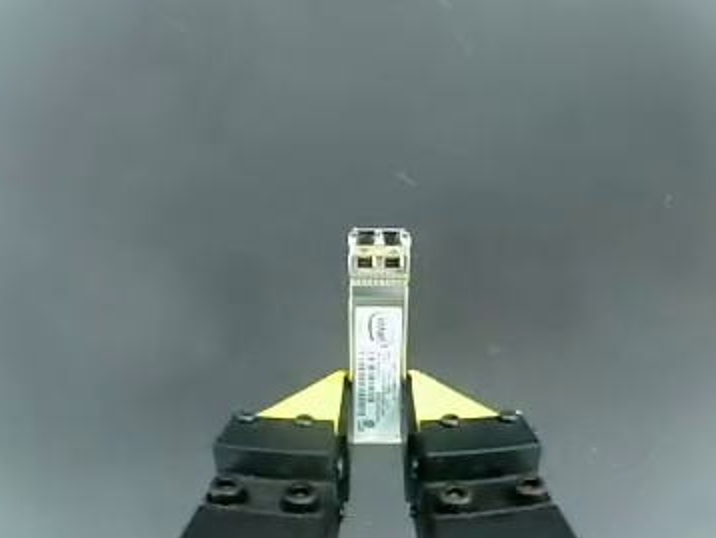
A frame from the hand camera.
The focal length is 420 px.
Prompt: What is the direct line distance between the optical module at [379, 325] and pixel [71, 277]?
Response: It comes to 13.9 cm.

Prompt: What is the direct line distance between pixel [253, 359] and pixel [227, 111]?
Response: It comes to 9.1 cm.

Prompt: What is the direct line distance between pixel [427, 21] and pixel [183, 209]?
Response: It comes to 11.6 cm.

